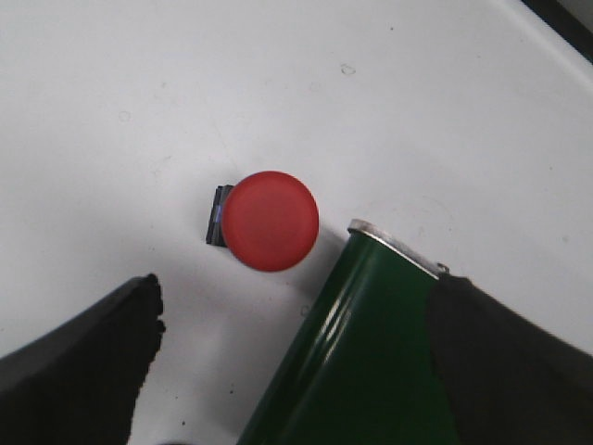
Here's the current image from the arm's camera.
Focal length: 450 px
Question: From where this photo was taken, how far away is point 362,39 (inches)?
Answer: 10.7 inches

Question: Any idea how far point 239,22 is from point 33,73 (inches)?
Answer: 4.2 inches

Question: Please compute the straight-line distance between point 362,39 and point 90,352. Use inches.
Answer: 9.4 inches

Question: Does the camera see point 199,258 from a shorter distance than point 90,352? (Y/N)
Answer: N

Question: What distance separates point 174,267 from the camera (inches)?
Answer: 9.2 inches

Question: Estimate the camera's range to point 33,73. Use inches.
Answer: 8.7 inches

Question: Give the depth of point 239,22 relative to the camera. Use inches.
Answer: 9.9 inches

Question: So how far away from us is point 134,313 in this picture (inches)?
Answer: 4.0 inches

